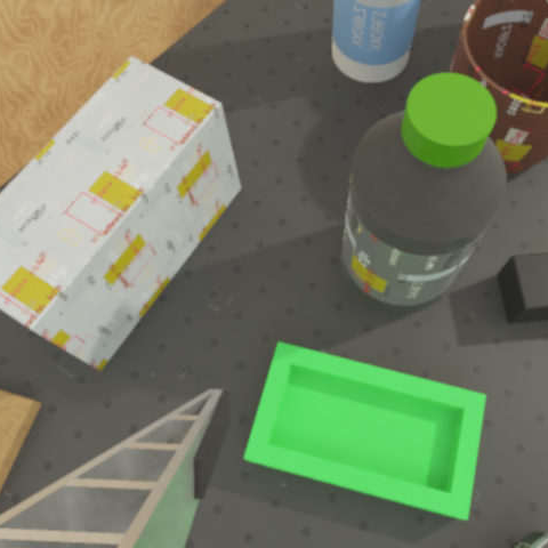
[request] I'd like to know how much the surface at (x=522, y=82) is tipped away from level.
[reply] 73 degrees
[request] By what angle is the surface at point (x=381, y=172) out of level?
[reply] 55 degrees
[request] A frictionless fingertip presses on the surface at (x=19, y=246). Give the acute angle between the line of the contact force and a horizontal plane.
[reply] 90 degrees
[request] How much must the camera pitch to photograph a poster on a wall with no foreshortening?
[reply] 68 degrees
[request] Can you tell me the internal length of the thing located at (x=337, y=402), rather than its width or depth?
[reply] 8.4 cm
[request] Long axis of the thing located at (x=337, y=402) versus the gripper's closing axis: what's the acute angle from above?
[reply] 12 degrees
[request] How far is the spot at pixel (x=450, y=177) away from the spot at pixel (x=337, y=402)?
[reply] 12.6 cm
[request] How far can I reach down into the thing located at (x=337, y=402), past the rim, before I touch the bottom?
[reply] 1.0 cm
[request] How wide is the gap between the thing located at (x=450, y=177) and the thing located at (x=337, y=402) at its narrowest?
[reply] 3.4 cm
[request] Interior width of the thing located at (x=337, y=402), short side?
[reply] 3.8 cm
